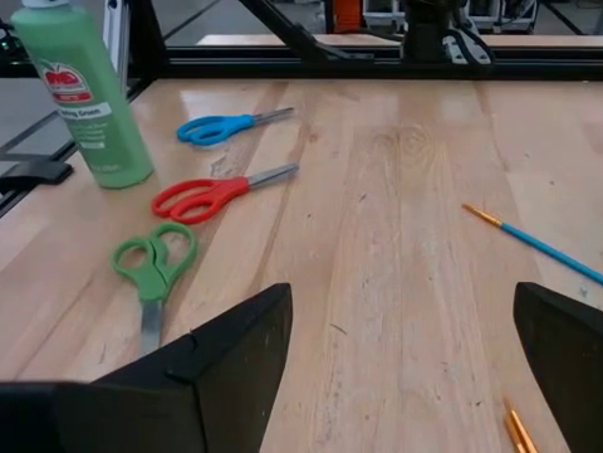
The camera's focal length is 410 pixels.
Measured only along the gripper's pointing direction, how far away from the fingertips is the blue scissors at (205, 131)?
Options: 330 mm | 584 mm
330 mm
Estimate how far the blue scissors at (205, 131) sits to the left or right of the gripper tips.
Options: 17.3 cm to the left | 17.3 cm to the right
17.3 cm to the left
